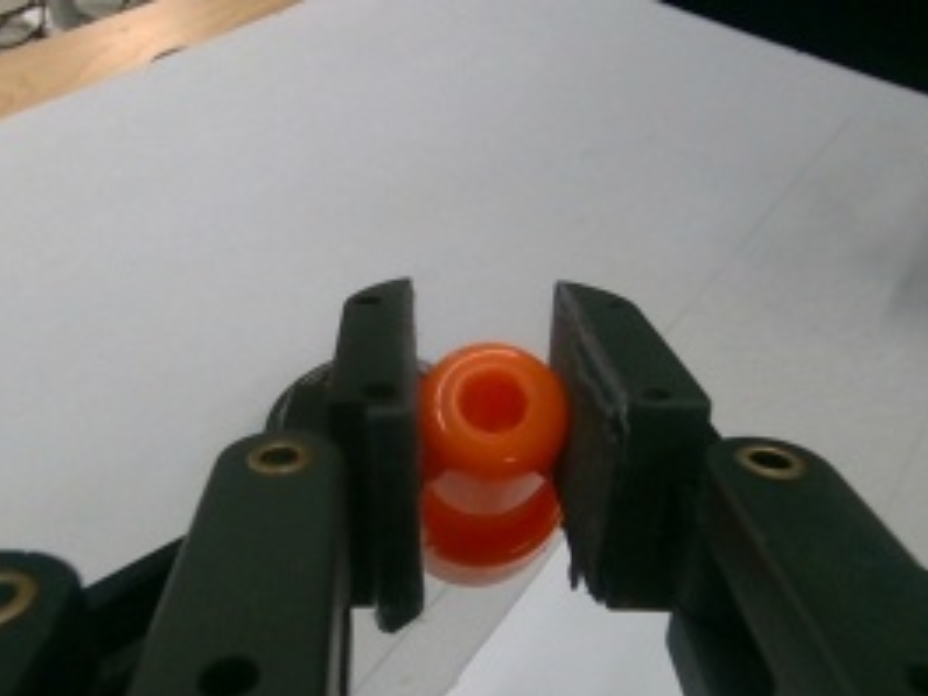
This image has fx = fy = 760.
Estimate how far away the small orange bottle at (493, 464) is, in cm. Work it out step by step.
Real size ~ 3.3 cm
Edge pixels: (493, 344), (493, 578)
Apparent size = 578 - 344 = 234 px
Distance from the camera = focal length * real size / apparent size = 760 * 3.3 / 234 = 10.7 cm
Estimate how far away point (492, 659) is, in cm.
19.8
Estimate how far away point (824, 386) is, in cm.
27.3
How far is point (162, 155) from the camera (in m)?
0.333
